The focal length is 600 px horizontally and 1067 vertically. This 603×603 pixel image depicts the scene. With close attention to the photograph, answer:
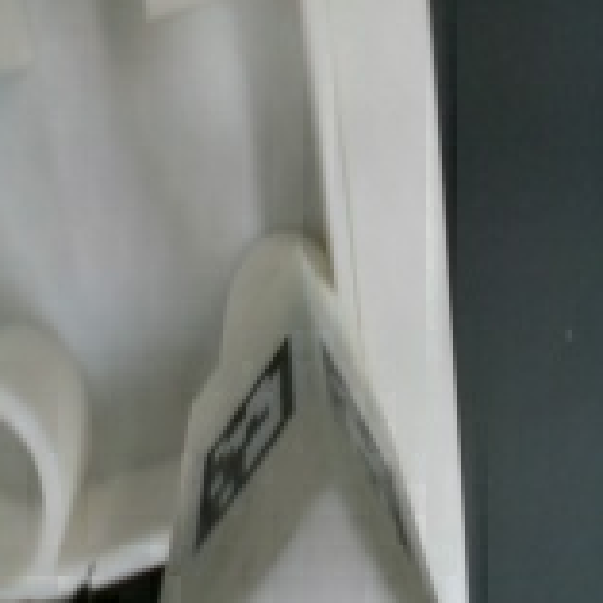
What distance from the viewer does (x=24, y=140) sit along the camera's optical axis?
0.15m

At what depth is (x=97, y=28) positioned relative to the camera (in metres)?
0.15

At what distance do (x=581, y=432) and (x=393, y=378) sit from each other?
7.3cm

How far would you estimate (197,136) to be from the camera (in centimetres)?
15.3

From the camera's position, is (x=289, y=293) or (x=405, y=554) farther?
(x=289, y=293)

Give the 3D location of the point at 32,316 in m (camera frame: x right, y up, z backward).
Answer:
(-0.069, -0.002, -0.157)

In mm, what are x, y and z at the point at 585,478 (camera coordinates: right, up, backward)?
(85, -30, -179)

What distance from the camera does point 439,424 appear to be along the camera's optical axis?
14.1cm

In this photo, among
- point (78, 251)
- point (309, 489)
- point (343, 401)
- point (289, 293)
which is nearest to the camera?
point (309, 489)

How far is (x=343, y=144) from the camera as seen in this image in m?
0.13

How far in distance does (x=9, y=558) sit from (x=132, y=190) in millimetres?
57

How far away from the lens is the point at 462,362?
0.17m

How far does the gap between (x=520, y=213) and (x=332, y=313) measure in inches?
2.66

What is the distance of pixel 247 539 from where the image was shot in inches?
3.05

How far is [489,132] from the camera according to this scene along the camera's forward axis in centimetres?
16.0

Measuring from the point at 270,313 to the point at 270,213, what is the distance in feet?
0.13

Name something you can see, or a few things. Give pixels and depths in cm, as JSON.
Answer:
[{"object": "round peg", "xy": [9, 458], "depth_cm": 15.0}, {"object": "tagged white post", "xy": [259, 439], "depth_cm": 9.2}, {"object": "white panel", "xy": [220, 132], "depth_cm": 15.3}]

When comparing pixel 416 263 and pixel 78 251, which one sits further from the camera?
pixel 78 251
